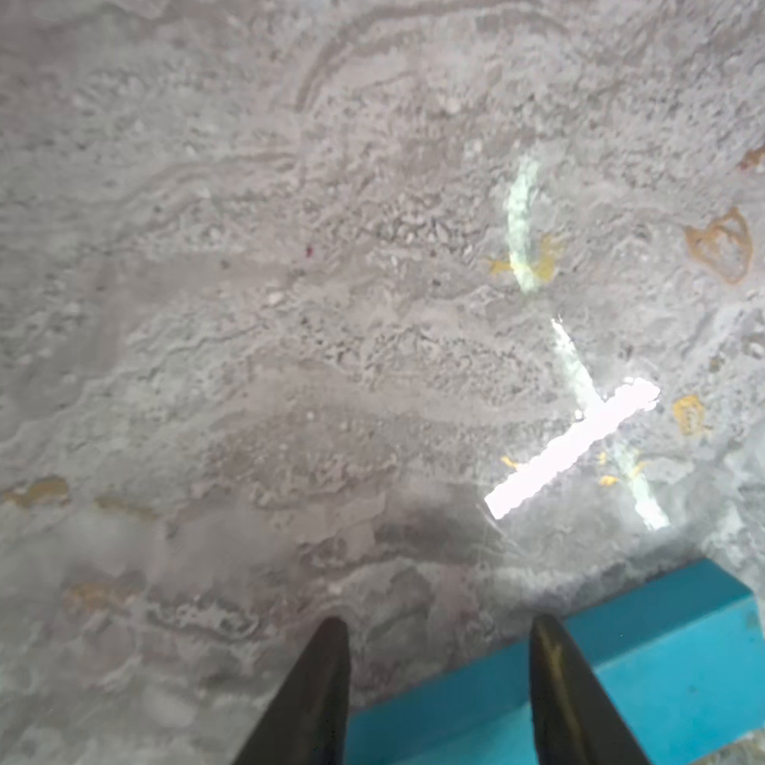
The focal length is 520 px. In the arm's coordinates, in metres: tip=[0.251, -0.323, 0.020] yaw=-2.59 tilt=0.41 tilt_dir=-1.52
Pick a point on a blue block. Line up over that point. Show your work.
Blue block: at (439, 750)
Spot straight below the gripper: (429, 602)
Gap right in the image ≈ -0.001 m
Gap up in the image ≈ -0.018 m
Image right, in the arm's axes = (cos(yaw), sin(yaw)) = (cos(-2.59), sin(-2.59)) = (-0.852, -0.524)
Image up, in the arm's axes = (-sin(yaw), cos(yaw)) = (0.524, -0.852)
Move = gap right × image right + gap up × image up = -0.001 × (-0.852, -0.524) + (-0.018) × (0.524, -0.852) = (-0.009, 0.016) m
Target = tip + move = (0.251, -0.323) + (-0.009, 0.016) = (0.242, -0.307) m
Distance to move = √((-0.009)² + 0.016²) = 0.018 m
Lined up before the move (within 0.02 m)? 0.018 < 0.02, so yes
